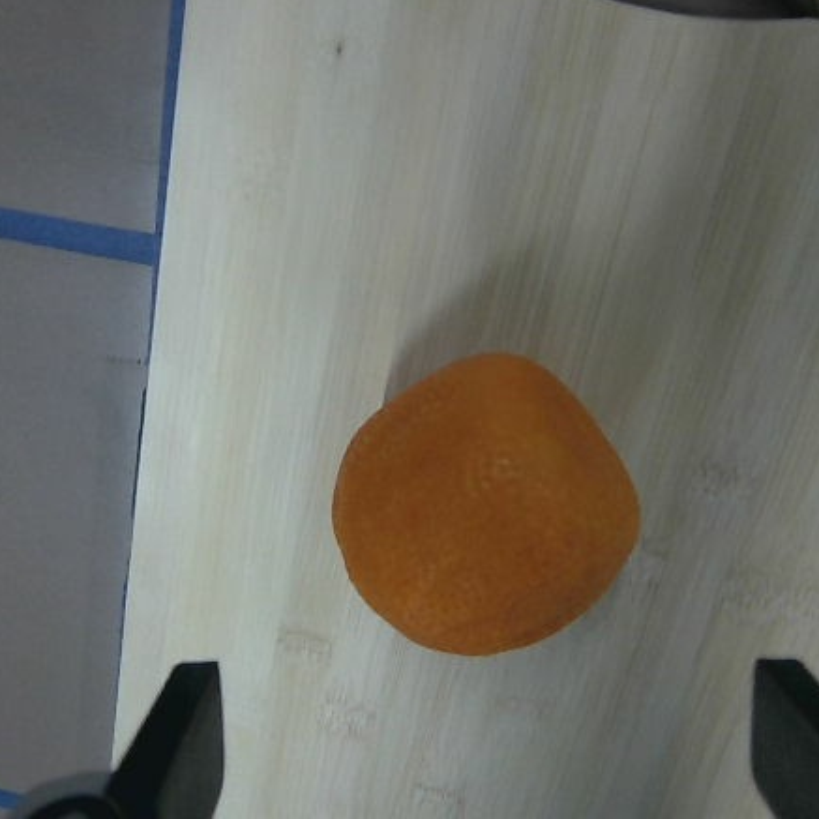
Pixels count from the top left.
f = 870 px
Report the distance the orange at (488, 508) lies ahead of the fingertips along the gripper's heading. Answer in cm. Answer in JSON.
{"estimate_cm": 3.9}
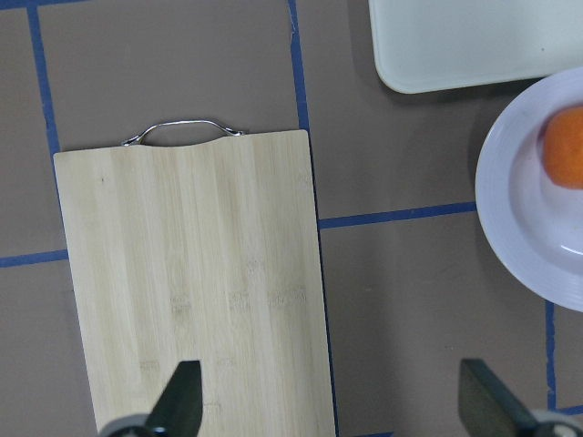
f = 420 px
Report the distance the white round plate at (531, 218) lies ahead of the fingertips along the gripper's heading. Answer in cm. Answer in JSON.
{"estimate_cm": 27.2}
